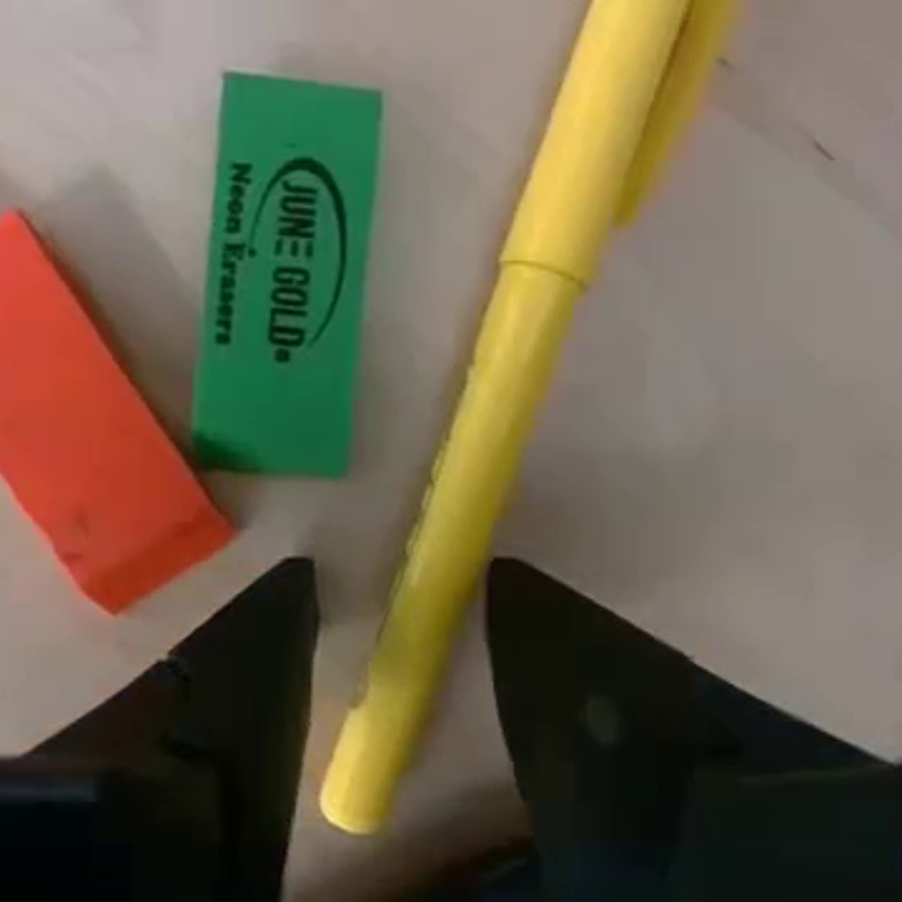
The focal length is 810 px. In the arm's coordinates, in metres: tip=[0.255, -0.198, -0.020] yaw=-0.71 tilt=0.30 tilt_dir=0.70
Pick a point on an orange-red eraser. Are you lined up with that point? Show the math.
Orange-red eraser: pixel (53, 409)
Going straight down, the gripper lands at: (413, 599)
Offset right in the image ≈ -0.043 m
Offset up in the image ≈ 0.026 m
Image right, in the arm's axes = (cos(yaw), sin(yaw)) = (cos(-0.71), sin(-0.71)) = (0.758, -0.652)
Image up, in the arm's axes = (-sin(yaw), cos(yaw)) = (0.652, 0.758)
Move = offset right × image right + offset up × image up = -0.043 × (0.758, -0.652) + 0.026 × (0.652, 0.758) = (-0.016, 0.048) m
Goal = tip + move = (0.255, -0.198) + (-0.016, 0.048) = (0.239, -0.150) m
Length of the move = √((-0.016)² + 0.048²) = 0.051 m
Lined up (within 0.02 m)? 0.051 ≥ 0.02, so no
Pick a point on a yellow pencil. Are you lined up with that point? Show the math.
Yellow pencil: pixel (497, 429)
Going straight down, the gripper lands at: (413, 599)
Offset right in the image ≈ 0.009 m
Offset up in the image ≈ 0.023 m
Image right, in the arm's axes = (cos(yaw), sin(yaw)) = (cos(-0.71), sin(-0.71)) = (0.758, -0.652)
Image up, in the arm's axes = (-sin(yaw), cos(yaw)) = (0.652, 0.758)
Move = offset right × image right + offset up × image up = 0.009 × (0.758, -0.652) + 0.023 × (0.652, 0.758) = (0.022, 0.012) m
Goal = tip + move = (0.255, -0.198) + (0.022, 0.012) = (0.277, -0.186) m
Length of the move = √(0.022² + 0.012²) = 0.025 m
Lined up (within 0.02 m)? 0.025 ≥ 0.02, so no
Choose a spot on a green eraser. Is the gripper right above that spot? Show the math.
Green eraser: pixel (281, 306)
Going straight down, the gripper lands at: (413, 599)
Offset right in the image ≈ -0.017 m
Offset up in the image ≈ 0.038 m
Image right, in the arm's axes = (cos(yaw), sin(yaw)) = (cos(-0.71), sin(-0.71)) = (0.758, -0.652)
Image up, in the arm's axes = (-sin(yaw), cos(yaw)) = (0.652, 0.758)
Move = offset right × image right + offset up × image up = -0.017 × (0.758, -0.652) + 0.038 × (0.652, 0.758) = (0.012, 0.040) m
Goal = tip + move = (0.255, -0.198) + (0.012, 0.040) = (0.267, -0.158) m
Length of the move = √(0.012² + 0.040²) = 0.042 m
Lined up (within 0.02 m)? 0.042 ≥ 0.02, so no
